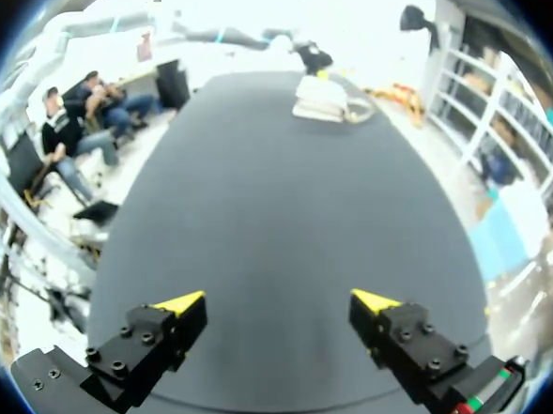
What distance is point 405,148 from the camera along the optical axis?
0.434 m

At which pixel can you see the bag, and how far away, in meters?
(323, 99), 0.468 meters

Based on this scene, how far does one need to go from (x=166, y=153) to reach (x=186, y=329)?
426mm

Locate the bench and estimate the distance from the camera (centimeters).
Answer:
[286, 203], 30.8 centimeters

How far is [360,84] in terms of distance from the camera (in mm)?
2468

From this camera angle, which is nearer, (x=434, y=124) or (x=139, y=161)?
(x=139, y=161)

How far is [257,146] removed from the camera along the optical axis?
0.401m

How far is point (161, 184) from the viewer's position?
33.7 cm

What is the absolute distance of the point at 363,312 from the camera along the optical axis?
8.5cm

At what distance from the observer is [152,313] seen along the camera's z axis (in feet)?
0.222

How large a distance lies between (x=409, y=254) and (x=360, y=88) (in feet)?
2.623

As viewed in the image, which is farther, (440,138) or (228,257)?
(440,138)

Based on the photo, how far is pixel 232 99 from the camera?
58.3cm

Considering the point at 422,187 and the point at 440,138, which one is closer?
the point at 422,187

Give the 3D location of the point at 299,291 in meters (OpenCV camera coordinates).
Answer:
(0.027, 0.101, 0.224)

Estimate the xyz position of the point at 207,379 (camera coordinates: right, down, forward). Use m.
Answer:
(-0.079, 0.192, 0.151)

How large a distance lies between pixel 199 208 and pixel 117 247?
0.535 ft

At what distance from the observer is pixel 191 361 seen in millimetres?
163

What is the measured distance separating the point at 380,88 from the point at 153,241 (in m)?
3.510
